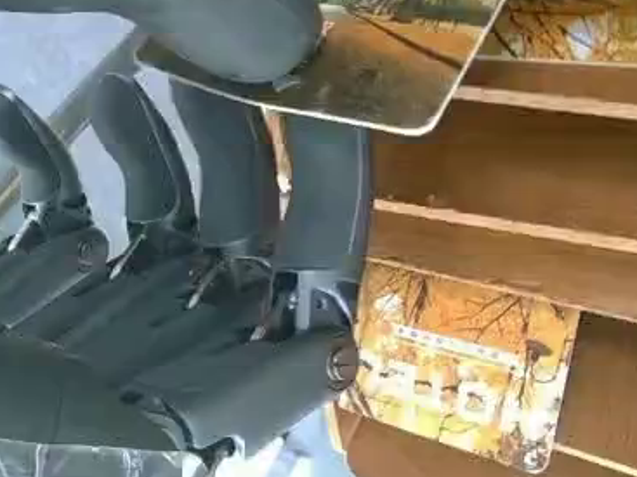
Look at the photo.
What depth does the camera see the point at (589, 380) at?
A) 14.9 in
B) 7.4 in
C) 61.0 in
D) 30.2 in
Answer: B
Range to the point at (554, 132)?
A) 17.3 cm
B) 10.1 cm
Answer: A
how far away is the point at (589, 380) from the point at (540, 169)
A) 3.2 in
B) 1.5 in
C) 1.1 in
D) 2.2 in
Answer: D
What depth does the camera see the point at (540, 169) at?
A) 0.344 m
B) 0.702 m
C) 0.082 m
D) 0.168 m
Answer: D
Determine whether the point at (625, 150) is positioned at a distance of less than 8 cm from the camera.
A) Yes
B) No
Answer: B
